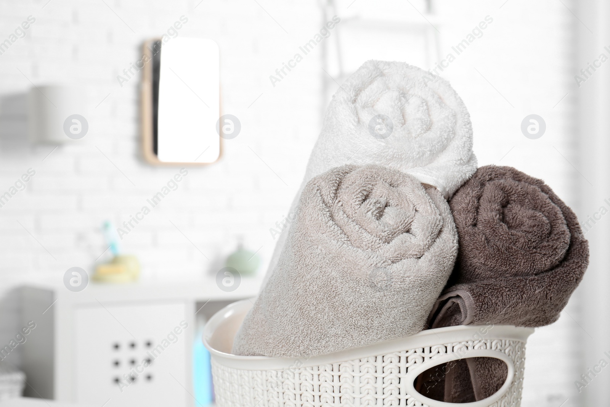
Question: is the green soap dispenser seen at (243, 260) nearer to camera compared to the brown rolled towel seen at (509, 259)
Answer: No

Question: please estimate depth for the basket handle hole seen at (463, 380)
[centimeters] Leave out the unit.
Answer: 75.6

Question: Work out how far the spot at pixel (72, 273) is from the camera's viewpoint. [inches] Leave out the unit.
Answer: 65.7

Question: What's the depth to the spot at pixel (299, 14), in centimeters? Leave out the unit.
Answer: 185.3

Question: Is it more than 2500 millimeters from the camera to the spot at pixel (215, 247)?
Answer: No

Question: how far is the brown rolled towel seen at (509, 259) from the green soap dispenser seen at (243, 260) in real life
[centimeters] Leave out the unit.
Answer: 103.2

